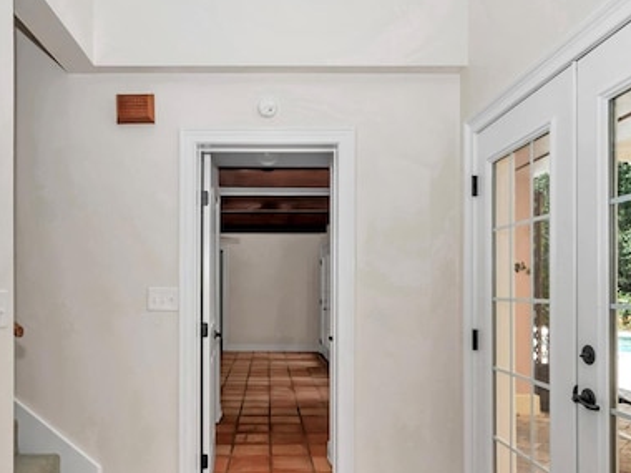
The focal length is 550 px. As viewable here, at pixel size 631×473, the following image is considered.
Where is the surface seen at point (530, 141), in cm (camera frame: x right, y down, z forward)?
(80, -35, 217)

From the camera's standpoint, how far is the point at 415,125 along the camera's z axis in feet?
9.29

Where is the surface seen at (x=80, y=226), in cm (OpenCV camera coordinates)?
(-118, -5, 267)

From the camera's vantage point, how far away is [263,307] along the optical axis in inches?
387

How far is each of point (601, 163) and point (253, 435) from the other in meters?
3.22

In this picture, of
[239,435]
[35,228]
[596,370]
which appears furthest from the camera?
[239,435]

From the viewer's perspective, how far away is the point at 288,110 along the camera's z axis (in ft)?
9.15

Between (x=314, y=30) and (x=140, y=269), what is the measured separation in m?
1.44

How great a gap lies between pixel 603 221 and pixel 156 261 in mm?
1916

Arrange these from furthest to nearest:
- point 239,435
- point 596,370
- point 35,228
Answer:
point 239,435, point 35,228, point 596,370

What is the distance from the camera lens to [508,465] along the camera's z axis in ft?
7.51

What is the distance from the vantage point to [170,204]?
270 cm

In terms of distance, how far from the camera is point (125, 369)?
8.67 feet

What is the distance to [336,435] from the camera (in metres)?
2.72

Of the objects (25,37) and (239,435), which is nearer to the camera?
(25,37)

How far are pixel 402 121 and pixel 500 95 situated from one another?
57 centimetres

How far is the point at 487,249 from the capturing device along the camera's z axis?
2.56 meters

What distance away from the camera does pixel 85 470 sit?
256 cm

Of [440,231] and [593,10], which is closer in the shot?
[593,10]

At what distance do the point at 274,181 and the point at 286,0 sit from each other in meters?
3.37

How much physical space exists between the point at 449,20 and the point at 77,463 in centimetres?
281

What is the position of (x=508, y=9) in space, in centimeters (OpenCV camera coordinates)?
(76, -89, 232)

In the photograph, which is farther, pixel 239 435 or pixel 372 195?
pixel 239 435
